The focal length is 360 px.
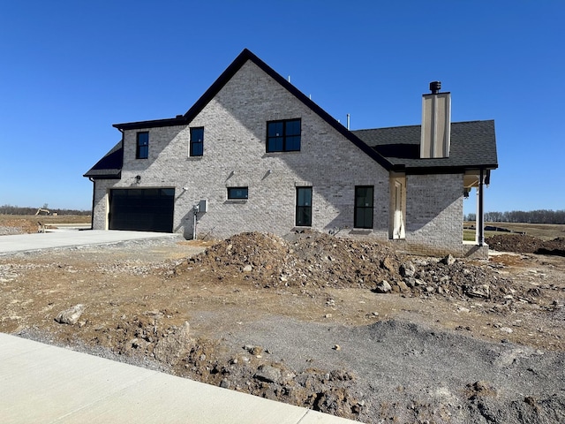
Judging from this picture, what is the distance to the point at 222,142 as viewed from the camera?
771 inches

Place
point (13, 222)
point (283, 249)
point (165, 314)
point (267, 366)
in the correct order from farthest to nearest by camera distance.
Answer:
point (13, 222) > point (283, 249) > point (165, 314) > point (267, 366)

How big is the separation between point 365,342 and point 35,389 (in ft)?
12.8

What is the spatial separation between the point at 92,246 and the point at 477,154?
16.6m

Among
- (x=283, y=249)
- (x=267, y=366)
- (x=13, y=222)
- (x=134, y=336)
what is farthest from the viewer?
(x=13, y=222)

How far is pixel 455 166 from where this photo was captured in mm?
14734

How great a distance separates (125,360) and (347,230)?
13.4 meters

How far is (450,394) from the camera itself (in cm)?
359

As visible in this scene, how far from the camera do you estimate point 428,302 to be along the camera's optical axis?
7613 millimetres

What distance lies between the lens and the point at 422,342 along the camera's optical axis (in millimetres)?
4938

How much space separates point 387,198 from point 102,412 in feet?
47.8

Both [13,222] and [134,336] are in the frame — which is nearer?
[134,336]

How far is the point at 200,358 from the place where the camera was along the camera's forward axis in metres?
4.34

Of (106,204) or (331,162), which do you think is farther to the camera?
(106,204)

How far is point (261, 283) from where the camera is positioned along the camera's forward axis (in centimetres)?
882

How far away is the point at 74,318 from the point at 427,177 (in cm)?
1421

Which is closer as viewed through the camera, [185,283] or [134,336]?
[134,336]

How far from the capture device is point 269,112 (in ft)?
60.7

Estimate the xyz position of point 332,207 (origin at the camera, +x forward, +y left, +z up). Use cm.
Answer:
(1705, -239, 23)

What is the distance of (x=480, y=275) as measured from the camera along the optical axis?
28.9ft

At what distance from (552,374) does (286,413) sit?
3.15 metres

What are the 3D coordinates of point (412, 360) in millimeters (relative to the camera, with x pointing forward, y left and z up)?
(4391, -1608, -1837)

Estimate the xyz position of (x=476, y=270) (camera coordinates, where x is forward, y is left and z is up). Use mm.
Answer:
(9203, -5015, -1519)
